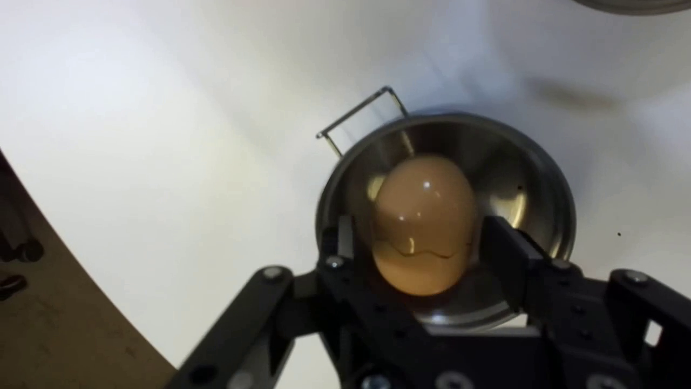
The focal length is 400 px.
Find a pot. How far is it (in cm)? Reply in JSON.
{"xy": [519, 184], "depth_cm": 18.1}
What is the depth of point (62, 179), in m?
0.232
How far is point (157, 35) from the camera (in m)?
0.189
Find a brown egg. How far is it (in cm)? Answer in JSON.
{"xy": [423, 225], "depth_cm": 15.8}
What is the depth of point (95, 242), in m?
0.248
